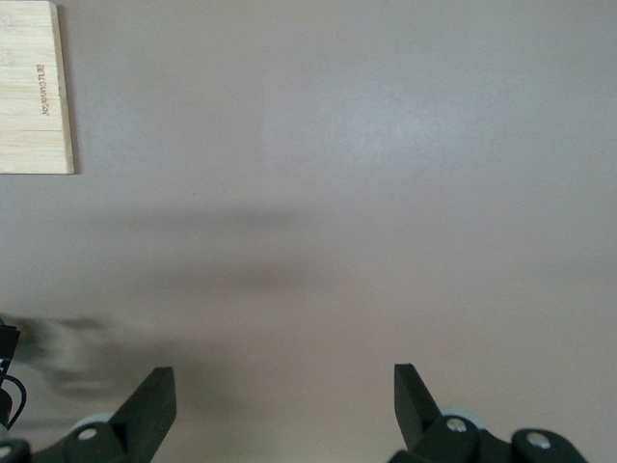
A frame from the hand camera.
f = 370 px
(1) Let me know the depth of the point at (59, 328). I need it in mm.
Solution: 622 mm
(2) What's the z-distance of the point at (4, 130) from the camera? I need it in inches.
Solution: 21.4 in
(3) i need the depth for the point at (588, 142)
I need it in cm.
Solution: 53.9 cm
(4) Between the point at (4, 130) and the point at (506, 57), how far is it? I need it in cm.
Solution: 73.4 cm
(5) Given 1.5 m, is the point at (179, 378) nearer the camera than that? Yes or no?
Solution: Yes
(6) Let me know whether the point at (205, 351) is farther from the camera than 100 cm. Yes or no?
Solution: No
